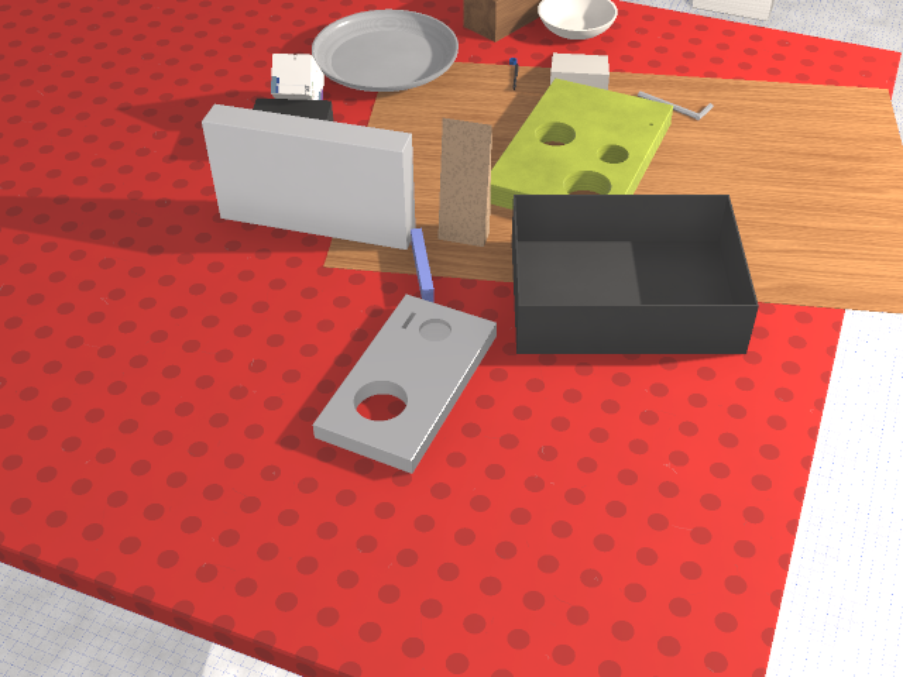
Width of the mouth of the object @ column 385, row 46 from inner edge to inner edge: 17.8 cm
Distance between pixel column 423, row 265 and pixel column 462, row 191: 8.8 cm
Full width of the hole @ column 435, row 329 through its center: 3.1 cm
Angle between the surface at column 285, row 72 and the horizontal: 42°
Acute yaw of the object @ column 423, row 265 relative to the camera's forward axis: 8°
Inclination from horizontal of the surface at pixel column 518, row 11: 90°
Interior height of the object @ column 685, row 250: 6.0 cm
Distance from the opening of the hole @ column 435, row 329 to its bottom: 0.6 cm
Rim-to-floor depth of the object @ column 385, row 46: 1.8 cm
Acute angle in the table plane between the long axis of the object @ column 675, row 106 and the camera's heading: 52°
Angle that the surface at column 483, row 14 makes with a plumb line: 0°
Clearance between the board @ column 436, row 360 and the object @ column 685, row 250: 1.8 cm
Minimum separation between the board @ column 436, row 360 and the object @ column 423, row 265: 0.9 cm
